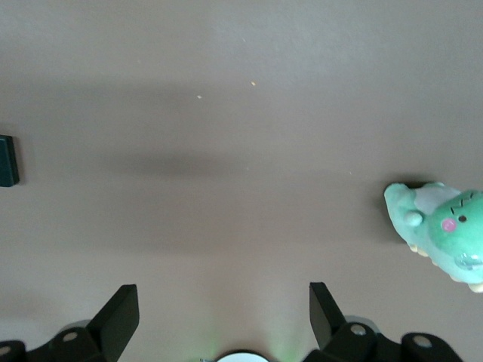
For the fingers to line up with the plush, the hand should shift 0.272 m to the right.
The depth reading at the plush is 0.384 m.
